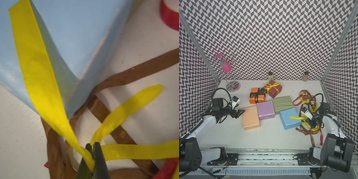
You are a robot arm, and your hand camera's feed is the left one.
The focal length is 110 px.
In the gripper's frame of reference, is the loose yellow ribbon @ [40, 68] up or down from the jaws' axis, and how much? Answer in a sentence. In the tool frame, the up-or-down offset from the tool line to the loose yellow ribbon @ [40, 68] is 0.063 meters up.
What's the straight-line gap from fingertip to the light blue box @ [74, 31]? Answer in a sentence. Measured at the fingertips, my distance to the light blue box @ [74, 31] is 0.094 meters.
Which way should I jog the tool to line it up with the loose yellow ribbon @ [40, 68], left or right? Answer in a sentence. The side of the gripper that the loose yellow ribbon @ [40, 68] is on is the left.
